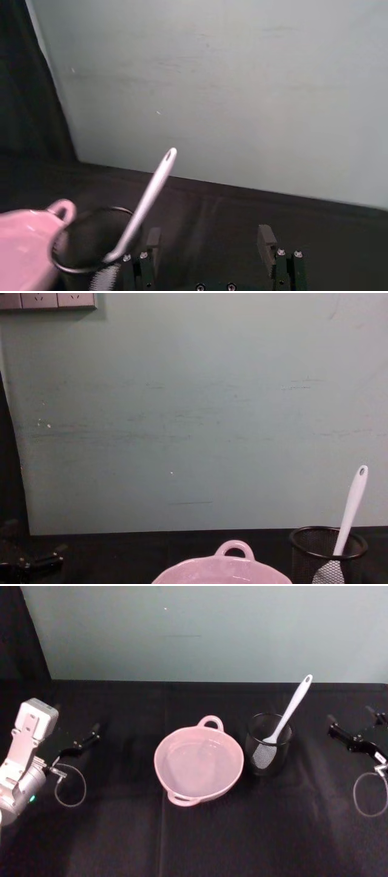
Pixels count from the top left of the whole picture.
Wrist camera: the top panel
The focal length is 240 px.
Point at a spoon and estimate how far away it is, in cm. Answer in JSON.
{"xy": [151, 193], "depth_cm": 24.0}
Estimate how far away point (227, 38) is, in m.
0.648
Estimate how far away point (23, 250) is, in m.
0.333
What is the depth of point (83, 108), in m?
0.909
